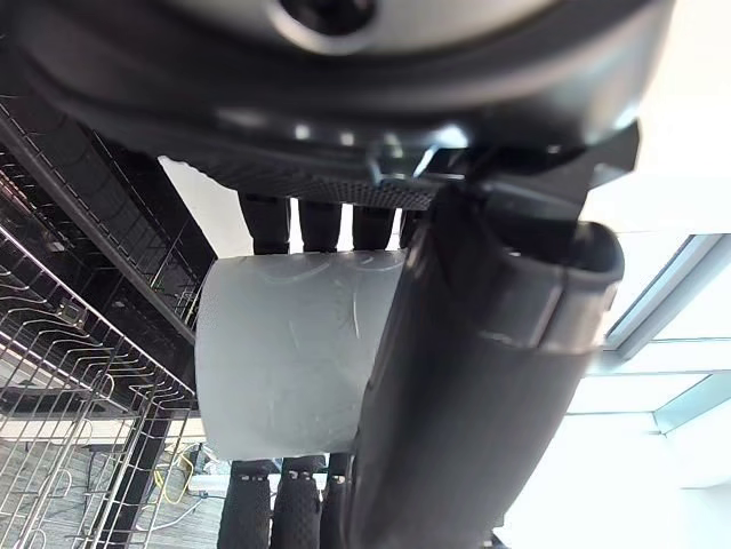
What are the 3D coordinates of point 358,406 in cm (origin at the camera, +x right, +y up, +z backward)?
(-0.7, -3.3, -9.7)

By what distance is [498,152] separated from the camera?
54mm

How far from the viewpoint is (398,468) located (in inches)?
2.61

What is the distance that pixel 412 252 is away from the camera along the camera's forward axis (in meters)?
0.063

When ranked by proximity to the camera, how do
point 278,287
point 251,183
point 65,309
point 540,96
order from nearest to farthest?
point 540,96, point 251,183, point 278,287, point 65,309

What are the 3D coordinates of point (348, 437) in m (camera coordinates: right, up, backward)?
(-0.009, -0.042, -0.099)

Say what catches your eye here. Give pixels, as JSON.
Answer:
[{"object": "cup", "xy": [284, 356]}]

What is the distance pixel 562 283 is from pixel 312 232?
0.308ft

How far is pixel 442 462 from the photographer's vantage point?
6.2 cm

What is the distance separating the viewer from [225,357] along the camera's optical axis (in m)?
0.096

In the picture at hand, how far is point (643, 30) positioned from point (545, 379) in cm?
4.8

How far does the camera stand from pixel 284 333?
0.098 meters

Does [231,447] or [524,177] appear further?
[231,447]

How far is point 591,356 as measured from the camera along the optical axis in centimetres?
5.6

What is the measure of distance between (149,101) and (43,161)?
0.313 m

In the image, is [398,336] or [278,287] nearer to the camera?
[398,336]

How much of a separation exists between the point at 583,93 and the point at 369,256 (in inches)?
2.87

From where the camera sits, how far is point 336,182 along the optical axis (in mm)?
74
